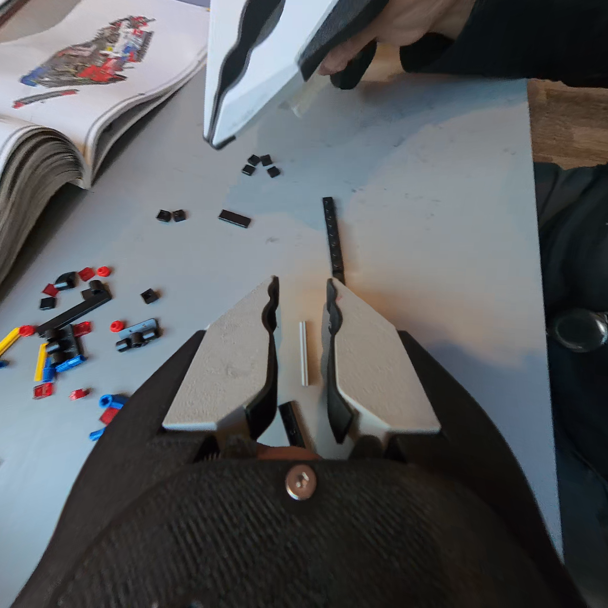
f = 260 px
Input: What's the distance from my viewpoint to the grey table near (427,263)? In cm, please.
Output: approximately 17.7 cm
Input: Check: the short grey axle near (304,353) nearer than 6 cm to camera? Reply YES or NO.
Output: NO
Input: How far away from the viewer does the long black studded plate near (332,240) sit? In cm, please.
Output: approximately 18.0 cm
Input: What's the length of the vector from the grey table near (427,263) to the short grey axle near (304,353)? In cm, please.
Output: approximately 10.7 cm
